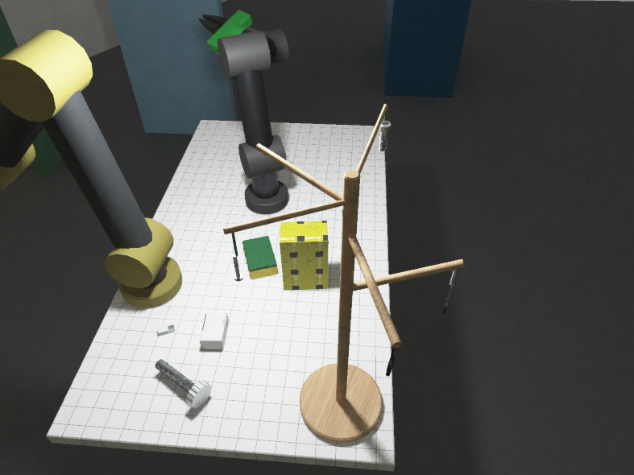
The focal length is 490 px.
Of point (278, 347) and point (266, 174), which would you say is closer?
point (278, 347)

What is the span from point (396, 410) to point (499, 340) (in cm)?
51.7

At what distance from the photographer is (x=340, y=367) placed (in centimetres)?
78.5

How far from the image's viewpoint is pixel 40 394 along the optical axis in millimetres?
1746

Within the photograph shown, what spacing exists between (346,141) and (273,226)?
43.5 cm

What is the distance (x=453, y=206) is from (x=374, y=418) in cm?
179.3

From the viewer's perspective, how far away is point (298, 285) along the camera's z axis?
3.486 ft

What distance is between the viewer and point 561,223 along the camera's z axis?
7.783 feet

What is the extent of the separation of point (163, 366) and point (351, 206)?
1.809 ft

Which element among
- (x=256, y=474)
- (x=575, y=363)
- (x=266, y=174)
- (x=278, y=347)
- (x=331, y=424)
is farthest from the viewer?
(x=575, y=363)

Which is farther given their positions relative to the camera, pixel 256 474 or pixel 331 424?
pixel 256 474

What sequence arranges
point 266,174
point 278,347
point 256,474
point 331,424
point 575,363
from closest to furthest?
point 331,424 → point 278,347 → point 266,174 → point 256,474 → point 575,363

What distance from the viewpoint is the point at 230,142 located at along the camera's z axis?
150.2 centimetres

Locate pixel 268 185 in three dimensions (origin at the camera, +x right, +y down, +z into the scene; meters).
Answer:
(-0.121, -0.130, 1.220)

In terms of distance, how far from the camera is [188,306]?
1.043m

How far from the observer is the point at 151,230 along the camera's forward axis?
3.250 ft

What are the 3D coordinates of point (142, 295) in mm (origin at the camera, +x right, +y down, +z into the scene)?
(-366, 122, 1020)

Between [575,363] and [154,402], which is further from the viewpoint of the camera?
[575,363]

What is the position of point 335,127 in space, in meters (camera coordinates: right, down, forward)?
(0.059, -0.352, 1.557)

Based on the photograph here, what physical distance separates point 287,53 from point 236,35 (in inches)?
9.84

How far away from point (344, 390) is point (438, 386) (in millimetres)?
1034

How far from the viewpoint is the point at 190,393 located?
85.0 centimetres

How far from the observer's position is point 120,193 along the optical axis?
887 millimetres
